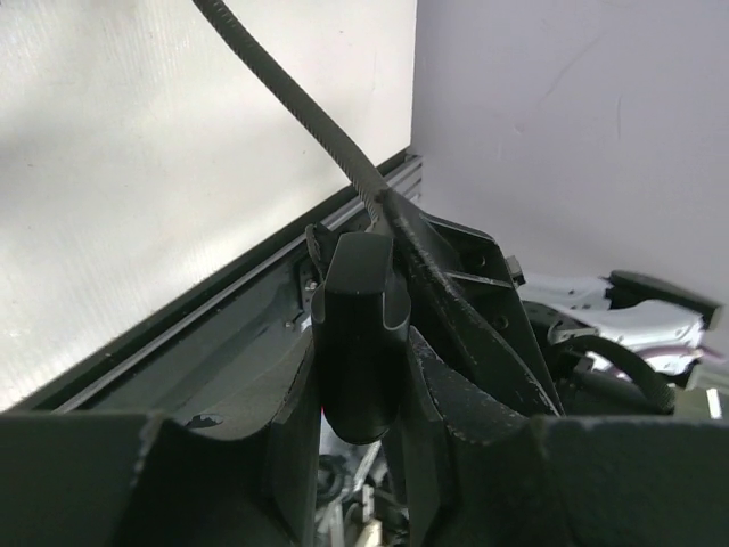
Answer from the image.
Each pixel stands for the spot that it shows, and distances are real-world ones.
The straight-line distance between the spot at pixel x=285, y=227 and the spot at pixel x=439, y=140 is 401 mm.
The straight-line distance between the spot at pixel x=202, y=521 and the spot at pixel x=534, y=163 is 778 mm.
The straight-line distance between the spot at pixel x=15, y=357 and the spot at pixel x=285, y=373 is 256 mm.
Between the spot at pixel x=202, y=521 and the spot at pixel x=328, y=80, the greater distance from the camera belongs to the spot at pixel x=328, y=80.
